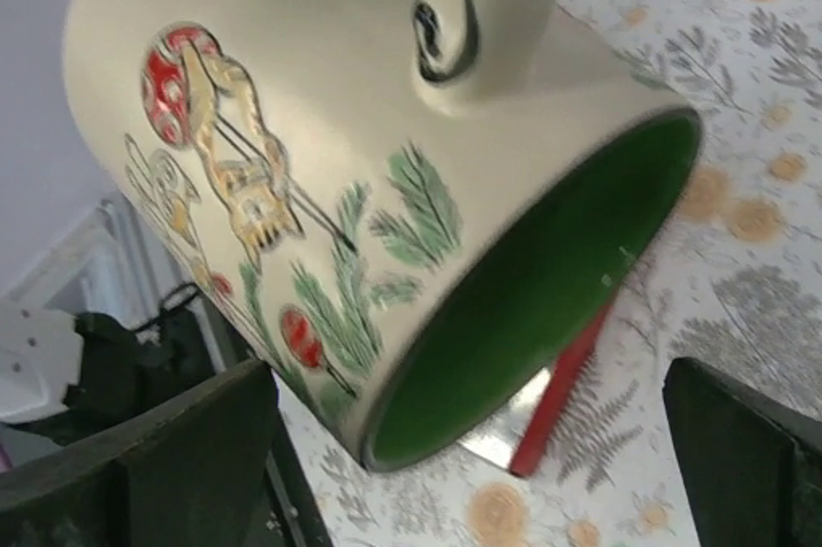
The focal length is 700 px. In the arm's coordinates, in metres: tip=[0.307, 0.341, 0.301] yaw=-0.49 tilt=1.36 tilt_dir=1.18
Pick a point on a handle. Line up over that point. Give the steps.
Handle: at (483, 12)
Where the gripper would land: (469, 372)
Gap right in the image ≈ 0.036 m
Gap up in the image ≈ 0.024 m
Image right, in the arm's axes = (cos(yaw), sin(yaw)) = (cos(-0.49), sin(-0.49)) = (0.882, -0.471)
Image up, in the arm's axes = (-sin(yaw), cos(yaw)) = (0.471, 0.882)
Move = gap right × image right + gap up × image up = 0.036 × (0.882, -0.471) + 0.024 × (0.471, 0.882) = (0.043, 0.004) m
New position = tip + move = (0.307, 0.341) + (0.043, 0.004) = (0.350, 0.345) m
Distance to move = √(0.043² + 0.004²) = 0.043 m
Lined up before the move (within 0.02 m)? 0.043 ≥ 0.02, so no
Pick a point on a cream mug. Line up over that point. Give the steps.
Cream mug: at (402, 162)
Where the gripper would land: (469, 372)
Gap right in the image ≈ 0.017 m (measured in the arm's xy plane; from this camera angle, the point appears left of the landing spot)
Gap up in the image ≈ 0.013 m
Image right, in the arm's axes = (cos(yaw), sin(yaw)) = (cos(-0.49), sin(-0.49)) = (0.882, -0.471)
Image up, in the arm's axes = (-sin(yaw), cos(yaw)) = (0.471, 0.882)
Move = gap right × image right + gap up × image up = 0.017 × (0.882, -0.471) + 0.013 × (0.471, 0.882) = (0.021, 0.003) m
New position = tip + move = (0.307, 0.341) + (0.021, 0.003) = (0.328, 0.344) m
Distance to move = √(0.021² + 0.003²) = 0.021 m
Lined up before the move (within 0.02 m)? 0.021 ≥ 0.02, so no
